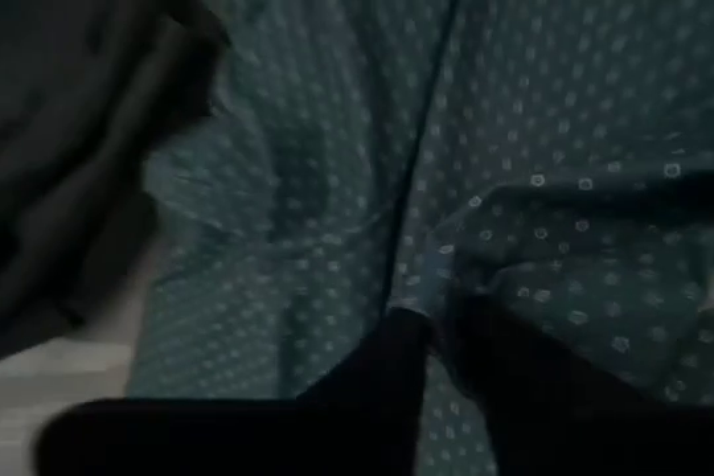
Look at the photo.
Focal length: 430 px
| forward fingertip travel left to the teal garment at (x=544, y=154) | 6.0cm |
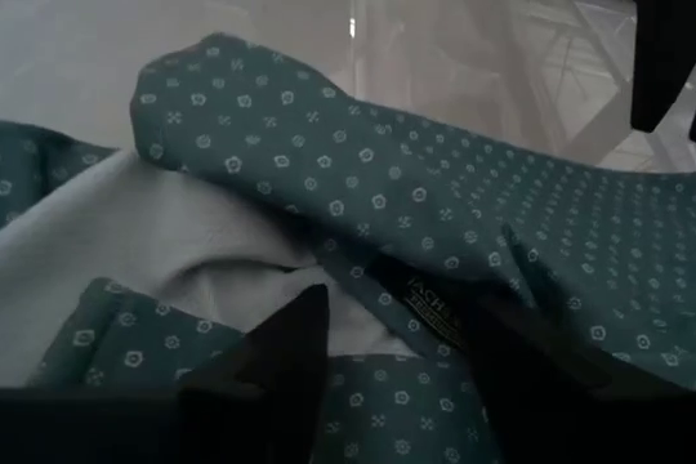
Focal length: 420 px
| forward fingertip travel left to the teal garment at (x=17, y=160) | 1.2cm |
